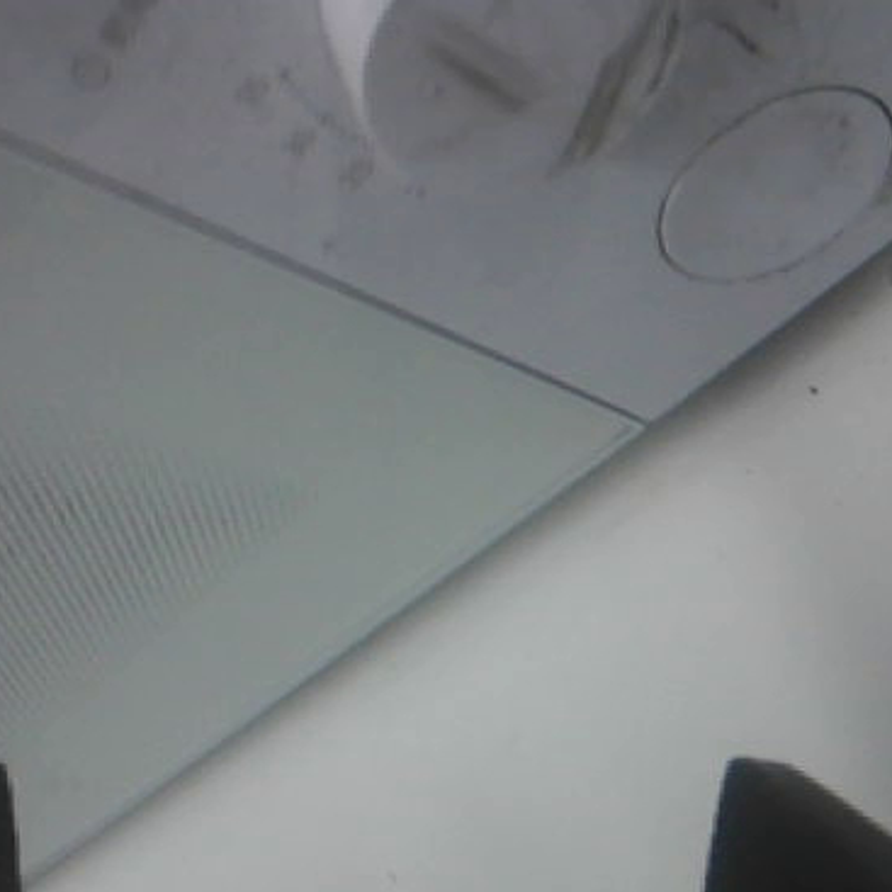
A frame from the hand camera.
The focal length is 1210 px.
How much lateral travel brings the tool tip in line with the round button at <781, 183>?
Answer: Taken left-right from the claw, the round button at <781, 183> is located 6.4 cm right.
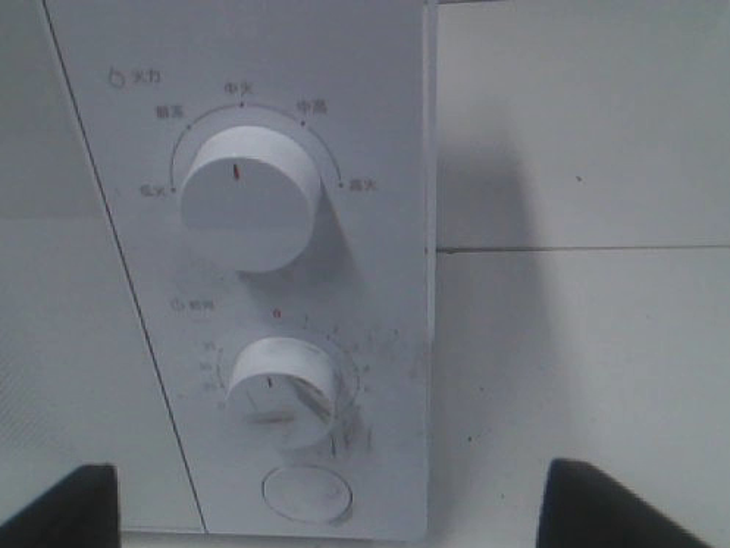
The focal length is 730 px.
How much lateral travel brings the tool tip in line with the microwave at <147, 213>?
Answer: Taken left-right from the claw, the microwave at <147, 213> is located 5.1 cm left.
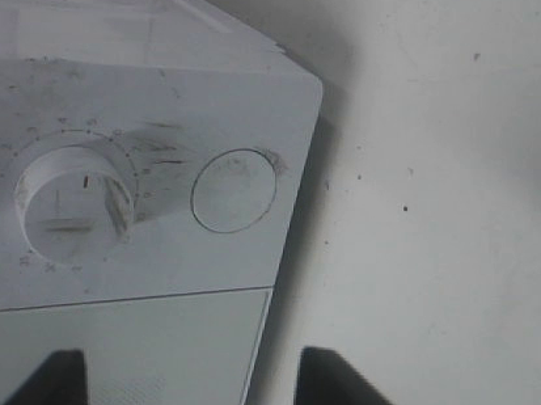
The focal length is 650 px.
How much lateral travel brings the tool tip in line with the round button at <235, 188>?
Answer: Taken left-right from the claw, the round button at <235, 188> is located 2.1 cm right.
